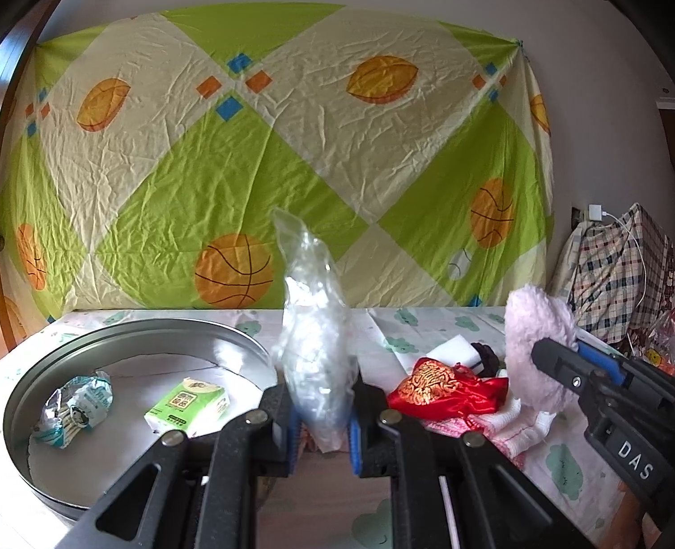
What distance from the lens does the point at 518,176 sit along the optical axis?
1.718 ft

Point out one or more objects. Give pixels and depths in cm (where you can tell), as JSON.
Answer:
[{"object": "white-blue packet", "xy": [77, 406]}, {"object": "clear plastic bag", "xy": [314, 348]}, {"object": "green tissue pack", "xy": [188, 401], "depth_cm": 19.0}, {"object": "round metal tin", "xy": [54, 361]}, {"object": "red embroidered pouch", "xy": [443, 386], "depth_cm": 22.0}]

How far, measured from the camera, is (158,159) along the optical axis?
1.239 ft

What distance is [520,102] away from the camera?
47.9cm

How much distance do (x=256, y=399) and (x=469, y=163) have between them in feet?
1.89

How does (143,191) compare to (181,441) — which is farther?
(143,191)

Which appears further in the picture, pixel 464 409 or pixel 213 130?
pixel 213 130

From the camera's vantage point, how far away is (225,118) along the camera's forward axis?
1.271 ft

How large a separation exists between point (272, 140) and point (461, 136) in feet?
1.22

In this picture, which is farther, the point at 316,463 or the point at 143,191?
the point at 143,191

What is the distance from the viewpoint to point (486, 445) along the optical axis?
0.193ft

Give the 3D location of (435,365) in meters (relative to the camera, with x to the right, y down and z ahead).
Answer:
(0.102, 0.092, 0.259)

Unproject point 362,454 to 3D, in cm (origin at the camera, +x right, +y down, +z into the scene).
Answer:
(0.8, 5.0, 6.5)

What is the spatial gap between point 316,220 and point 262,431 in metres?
0.42

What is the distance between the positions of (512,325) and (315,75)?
0.49m

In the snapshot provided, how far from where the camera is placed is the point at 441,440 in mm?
68

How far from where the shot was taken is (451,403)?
20.4 centimetres

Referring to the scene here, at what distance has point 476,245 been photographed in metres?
0.55
